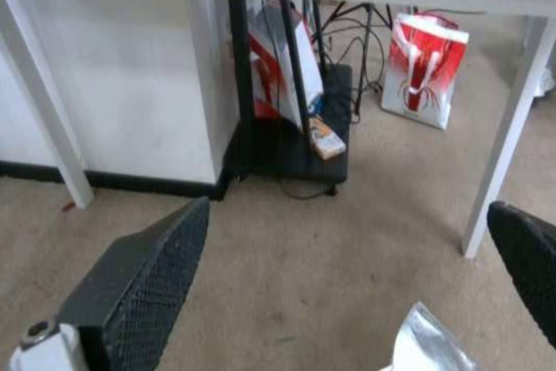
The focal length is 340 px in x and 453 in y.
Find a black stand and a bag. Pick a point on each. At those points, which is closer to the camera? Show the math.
Black stand: at (269, 148), depth ≈ 120.0 cm
Bag: at (427, 48), depth ≈ 132.9 cm
Comparison: 120.0 < 132.9
Closer: black stand
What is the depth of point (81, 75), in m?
0.96
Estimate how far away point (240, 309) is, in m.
0.88
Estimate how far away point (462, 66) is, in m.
1.86
